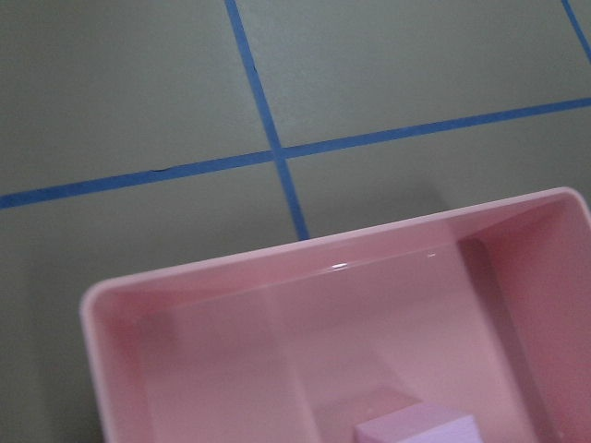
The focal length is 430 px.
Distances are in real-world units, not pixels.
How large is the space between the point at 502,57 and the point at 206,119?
32.4 centimetres

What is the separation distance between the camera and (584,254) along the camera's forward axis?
11.90 inches

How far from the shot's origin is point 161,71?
363 millimetres

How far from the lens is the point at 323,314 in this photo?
1.106ft

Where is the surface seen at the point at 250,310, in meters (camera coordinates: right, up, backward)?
(-0.034, -0.066, -0.325)

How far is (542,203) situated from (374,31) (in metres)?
0.23

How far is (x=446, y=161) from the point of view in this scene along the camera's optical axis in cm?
40.5

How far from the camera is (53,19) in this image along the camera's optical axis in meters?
0.35

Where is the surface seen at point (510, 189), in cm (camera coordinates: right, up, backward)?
(20.7, 3.3, -41.4)

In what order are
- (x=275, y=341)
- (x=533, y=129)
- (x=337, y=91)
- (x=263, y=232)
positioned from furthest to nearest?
1. (x=533, y=129)
2. (x=337, y=91)
3. (x=263, y=232)
4. (x=275, y=341)

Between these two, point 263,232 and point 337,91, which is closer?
point 263,232

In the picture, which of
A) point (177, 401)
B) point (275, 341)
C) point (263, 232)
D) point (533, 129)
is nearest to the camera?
point (177, 401)

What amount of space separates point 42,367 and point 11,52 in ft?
0.80

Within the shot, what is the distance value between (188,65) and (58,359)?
0.826 feet

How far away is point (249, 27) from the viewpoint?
39.4cm

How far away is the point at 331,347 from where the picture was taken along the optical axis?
332mm

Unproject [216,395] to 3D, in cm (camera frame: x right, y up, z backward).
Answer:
(-5.6, -12.2, -30.5)

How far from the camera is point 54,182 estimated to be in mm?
321

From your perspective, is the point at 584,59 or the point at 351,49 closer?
the point at 351,49

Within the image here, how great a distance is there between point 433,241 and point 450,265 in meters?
0.04

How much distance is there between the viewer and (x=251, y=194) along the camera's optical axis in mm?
353

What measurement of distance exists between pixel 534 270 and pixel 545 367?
8.2cm

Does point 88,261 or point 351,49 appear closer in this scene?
point 88,261
